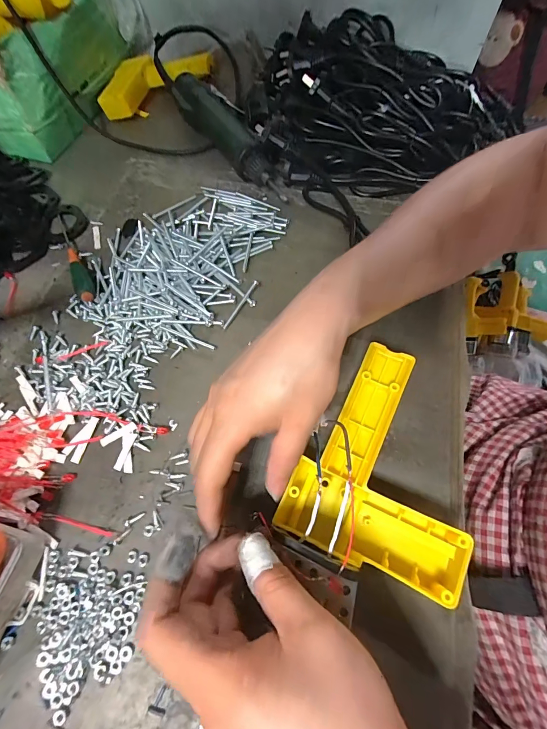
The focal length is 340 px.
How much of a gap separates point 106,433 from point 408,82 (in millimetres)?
493

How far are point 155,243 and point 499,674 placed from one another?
0.471 metres

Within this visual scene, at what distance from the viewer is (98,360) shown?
0.305 meters

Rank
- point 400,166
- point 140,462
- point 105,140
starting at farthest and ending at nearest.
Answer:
point 105,140 → point 400,166 → point 140,462

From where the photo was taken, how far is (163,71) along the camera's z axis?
0.466 meters

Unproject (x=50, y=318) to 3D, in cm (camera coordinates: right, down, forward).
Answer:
(-21.4, -4.4, 32.9)

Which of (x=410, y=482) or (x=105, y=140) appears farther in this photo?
(x=105, y=140)

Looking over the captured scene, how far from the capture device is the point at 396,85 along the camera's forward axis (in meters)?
0.396

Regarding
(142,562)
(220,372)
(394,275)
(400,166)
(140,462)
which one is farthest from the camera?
(400,166)

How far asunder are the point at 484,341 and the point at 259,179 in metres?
0.774

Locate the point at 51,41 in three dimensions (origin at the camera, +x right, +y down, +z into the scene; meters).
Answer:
(-0.259, -0.376, 0.398)

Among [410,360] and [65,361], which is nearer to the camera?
[410,360]

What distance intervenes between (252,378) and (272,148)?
31.8cm

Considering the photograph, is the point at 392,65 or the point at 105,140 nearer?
the point at 392,65

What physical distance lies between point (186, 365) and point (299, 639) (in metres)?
0.216

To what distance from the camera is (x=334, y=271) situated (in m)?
0.200

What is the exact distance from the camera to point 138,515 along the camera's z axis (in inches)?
9.68

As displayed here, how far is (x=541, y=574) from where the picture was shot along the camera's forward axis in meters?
0.230

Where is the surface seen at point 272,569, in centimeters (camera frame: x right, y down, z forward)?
(-0.1, 10.1, 16.9)

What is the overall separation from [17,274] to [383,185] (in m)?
0.411

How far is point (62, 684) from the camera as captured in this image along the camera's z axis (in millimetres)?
203

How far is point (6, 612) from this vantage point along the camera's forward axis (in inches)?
8.28

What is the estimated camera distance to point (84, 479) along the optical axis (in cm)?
26.0
